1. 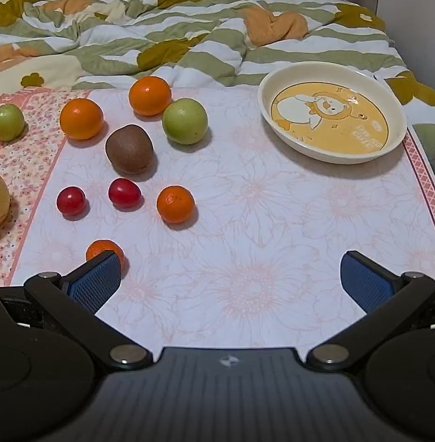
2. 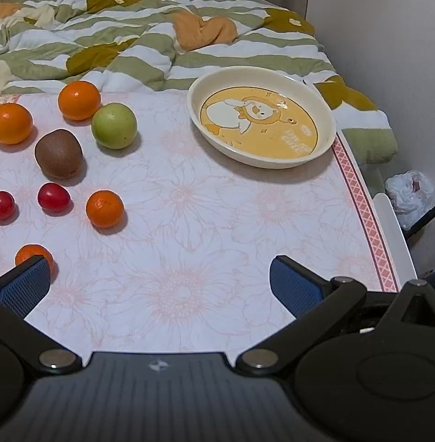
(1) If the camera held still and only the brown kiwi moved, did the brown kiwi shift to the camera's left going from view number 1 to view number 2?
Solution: yes
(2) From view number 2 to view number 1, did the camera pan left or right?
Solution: left
